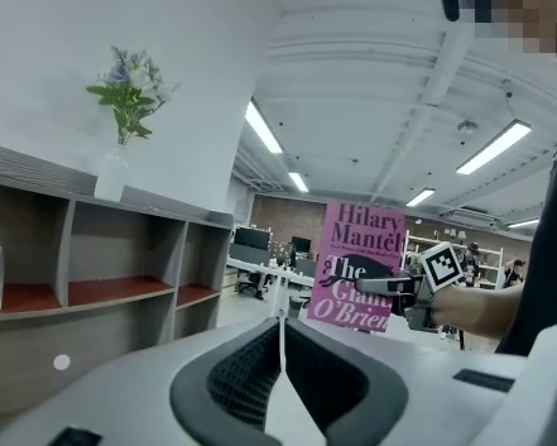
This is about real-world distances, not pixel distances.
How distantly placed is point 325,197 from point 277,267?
2228 millimetres

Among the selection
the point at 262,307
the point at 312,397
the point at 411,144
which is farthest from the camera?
the point at 262,307

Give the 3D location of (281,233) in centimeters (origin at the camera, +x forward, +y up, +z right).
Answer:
(472.8, -25.2, 6.2)

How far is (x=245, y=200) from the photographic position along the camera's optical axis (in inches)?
186.69

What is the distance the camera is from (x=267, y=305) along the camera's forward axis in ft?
11.484

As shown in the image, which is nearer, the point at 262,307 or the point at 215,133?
the point at 215,133

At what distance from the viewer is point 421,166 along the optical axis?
2668 millimetres

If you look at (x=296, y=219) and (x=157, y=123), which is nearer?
(x=157, y=123)

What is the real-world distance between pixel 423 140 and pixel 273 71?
2.059 metres

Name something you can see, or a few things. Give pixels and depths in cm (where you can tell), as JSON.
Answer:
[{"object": "shelf", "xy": [68, 233]}, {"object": "book", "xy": [358, 264], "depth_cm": 35.3}]

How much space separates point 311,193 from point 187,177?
13.625ft

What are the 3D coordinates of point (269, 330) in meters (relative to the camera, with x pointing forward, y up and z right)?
(0.094, -0.058, -0.005)

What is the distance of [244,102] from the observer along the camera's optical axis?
0.892 meters

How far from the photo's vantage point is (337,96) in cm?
160.4

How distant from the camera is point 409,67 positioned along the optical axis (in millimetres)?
1160

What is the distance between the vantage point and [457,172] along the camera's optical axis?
1.936 meters

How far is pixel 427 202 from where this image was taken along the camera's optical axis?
3.790 m

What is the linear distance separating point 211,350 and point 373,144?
3.085 meters
